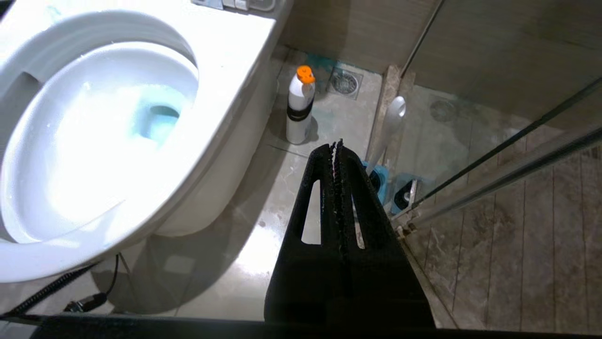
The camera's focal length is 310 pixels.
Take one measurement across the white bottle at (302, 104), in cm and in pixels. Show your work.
True size ≈ 5.8 cm
Opposite edges: (288, 103), (312, 105)
Size in the image = √((312 − 288)² + (105 − 103)²) = 24 px
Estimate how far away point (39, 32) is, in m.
0.460
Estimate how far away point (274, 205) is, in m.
0.807
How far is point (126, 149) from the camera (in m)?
0.583
